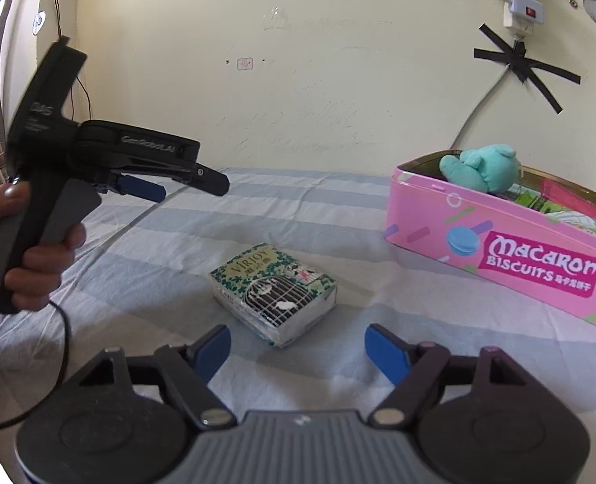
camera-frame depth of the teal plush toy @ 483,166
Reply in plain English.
I'd estimate 27.9 centimetres.
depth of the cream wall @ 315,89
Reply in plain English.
I'd estimate 47.1 centimetres.
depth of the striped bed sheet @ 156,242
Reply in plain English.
I'd estimate 29.4 centimetres.
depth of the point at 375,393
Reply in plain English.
I'd estimate 13.4 centimetres.
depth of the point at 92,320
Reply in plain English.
I'd estimate 18.6 centimetres.
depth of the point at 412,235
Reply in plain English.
I'd estimate 24.8 centimetres.
